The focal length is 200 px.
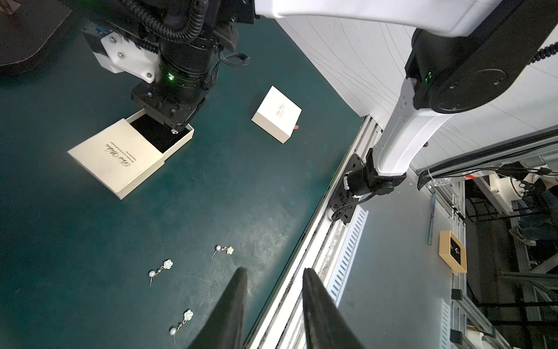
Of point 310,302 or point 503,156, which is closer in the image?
point 310,302

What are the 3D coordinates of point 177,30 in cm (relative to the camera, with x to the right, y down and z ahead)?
(-8.1, -10.7, 16.1)

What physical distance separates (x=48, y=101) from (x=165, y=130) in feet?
0.51

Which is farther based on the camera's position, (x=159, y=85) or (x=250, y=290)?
(x=250, y=290)

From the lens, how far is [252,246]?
357 mm

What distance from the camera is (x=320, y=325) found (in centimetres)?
6.4

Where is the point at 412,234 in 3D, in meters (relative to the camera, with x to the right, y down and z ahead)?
(0.410, 0.185, 0.589)

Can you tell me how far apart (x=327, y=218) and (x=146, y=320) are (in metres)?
0.36

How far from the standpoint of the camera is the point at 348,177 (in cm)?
49.8

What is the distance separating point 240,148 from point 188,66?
21.6 centimetres

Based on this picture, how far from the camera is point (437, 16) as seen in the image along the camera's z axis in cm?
14.9

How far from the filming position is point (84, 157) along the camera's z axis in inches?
10.07

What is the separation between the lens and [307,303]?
0.08 m

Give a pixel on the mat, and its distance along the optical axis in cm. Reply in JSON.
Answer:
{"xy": [91, 241], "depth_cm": 25.9}

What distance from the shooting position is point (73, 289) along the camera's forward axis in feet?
0.78

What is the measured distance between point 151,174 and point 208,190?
9.1cm

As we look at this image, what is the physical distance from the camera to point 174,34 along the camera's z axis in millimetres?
161

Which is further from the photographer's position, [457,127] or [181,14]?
[457,127]
